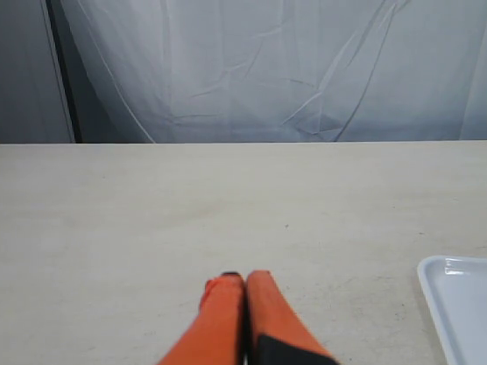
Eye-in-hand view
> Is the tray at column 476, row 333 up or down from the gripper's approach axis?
down
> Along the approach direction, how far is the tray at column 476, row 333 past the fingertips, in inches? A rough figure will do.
around 8 inches
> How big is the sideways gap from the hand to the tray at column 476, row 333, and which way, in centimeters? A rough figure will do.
right 20 centimeters
